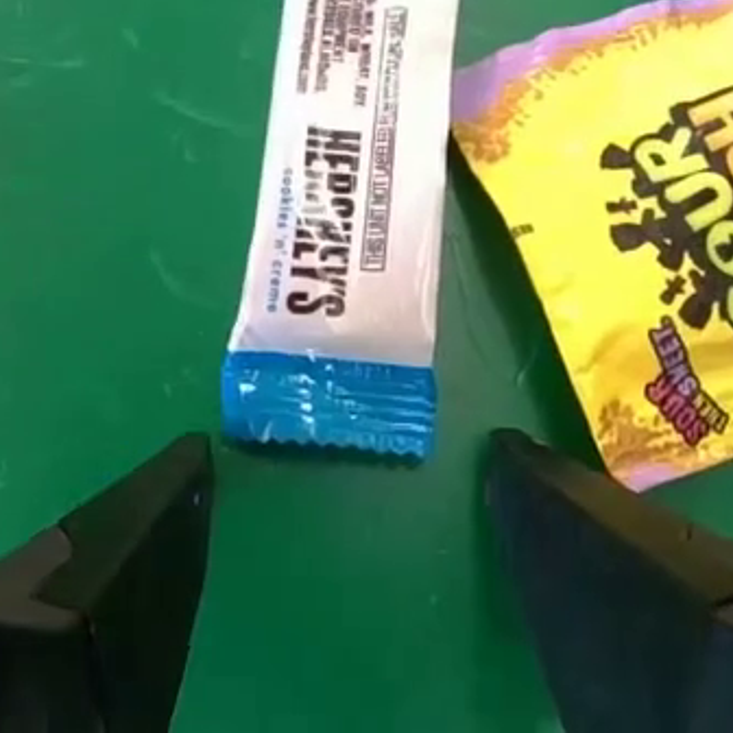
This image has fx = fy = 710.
Vertical end effector aim correction toward the white-blue bar near 341,188 (wrist cam)	Up
gripper lateral delta to the white-blue bar near 341,188	0.003 m to the left
the white-blue bar near 341,188 depth along approach from fingertips	0.014 m
